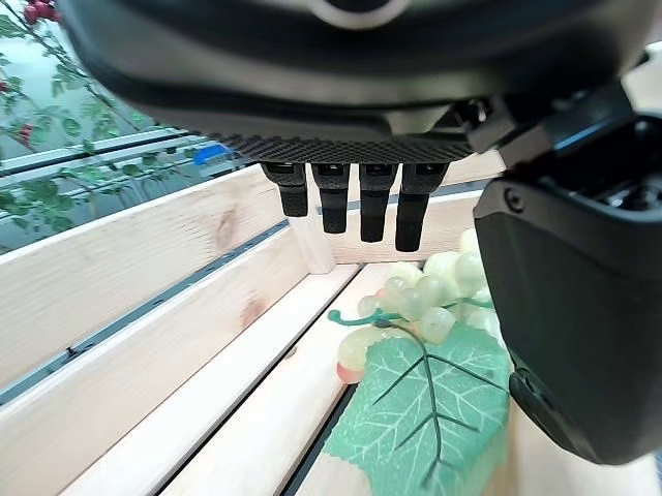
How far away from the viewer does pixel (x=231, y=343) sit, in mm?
approximately 272 mm
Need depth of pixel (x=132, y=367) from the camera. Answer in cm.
approximately 21.4 cm
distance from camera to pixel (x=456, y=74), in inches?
approximately 1.8 in
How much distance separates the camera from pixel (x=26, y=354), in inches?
approximately 7.0 in
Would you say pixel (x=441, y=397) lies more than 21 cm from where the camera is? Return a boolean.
false
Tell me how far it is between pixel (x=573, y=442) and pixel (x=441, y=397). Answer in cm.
approximately 5.6 cm
